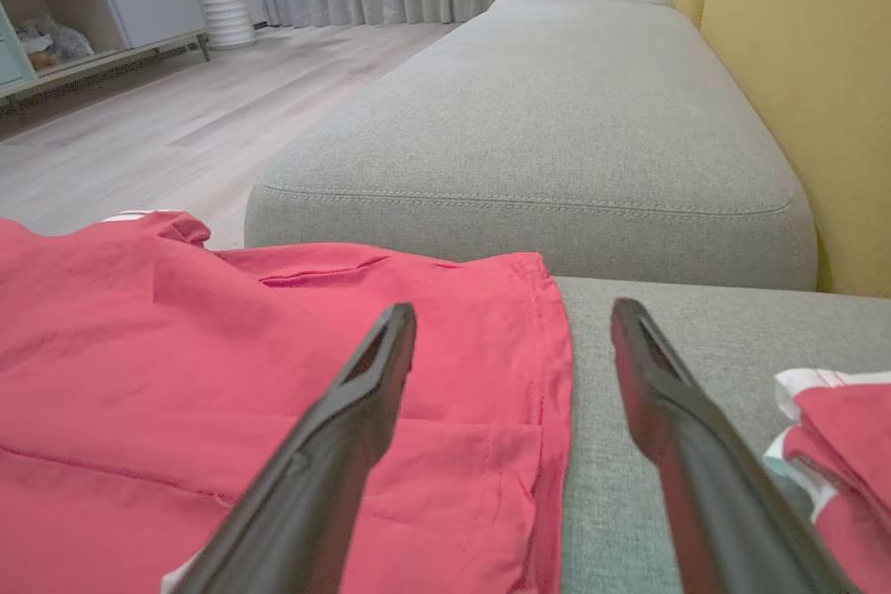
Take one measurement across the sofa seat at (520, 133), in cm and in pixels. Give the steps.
Actual span ≈ 47.2 cm
Opposite edges: (323, 120), (779, 151)
Apparent span = √((779 − 323)² + (151 − 120)²) = 457 px
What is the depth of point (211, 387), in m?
0.192
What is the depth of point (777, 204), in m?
0.403
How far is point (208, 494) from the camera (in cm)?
14.3
